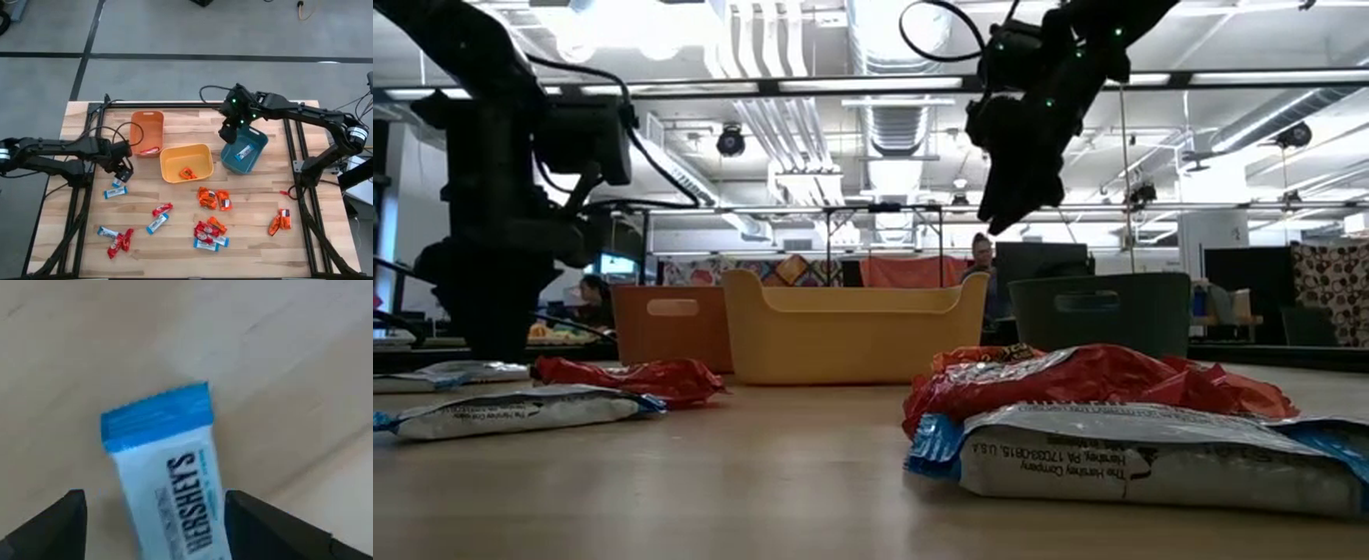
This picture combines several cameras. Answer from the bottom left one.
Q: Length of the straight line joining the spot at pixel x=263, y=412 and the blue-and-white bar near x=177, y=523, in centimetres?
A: 4 centimetres
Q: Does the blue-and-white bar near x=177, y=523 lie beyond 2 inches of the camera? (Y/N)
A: Y
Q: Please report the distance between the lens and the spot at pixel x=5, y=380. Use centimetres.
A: 10 centimetres
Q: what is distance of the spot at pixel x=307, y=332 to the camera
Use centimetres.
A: 12 centimetres
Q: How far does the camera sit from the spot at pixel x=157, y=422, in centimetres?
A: 11 centimetres
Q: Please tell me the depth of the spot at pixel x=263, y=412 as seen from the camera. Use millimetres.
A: 124 millimetres
